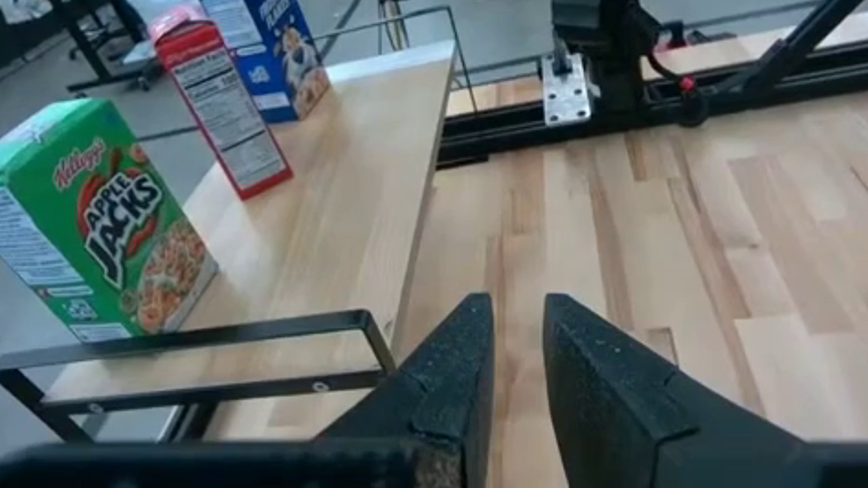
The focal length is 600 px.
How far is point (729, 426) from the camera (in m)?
0.06
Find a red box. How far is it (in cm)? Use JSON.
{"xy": [188, 41], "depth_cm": 36.9}
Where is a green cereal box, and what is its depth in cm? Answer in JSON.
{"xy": [61, 197], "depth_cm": 27.1}
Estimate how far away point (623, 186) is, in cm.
57.5
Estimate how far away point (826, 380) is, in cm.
37.1
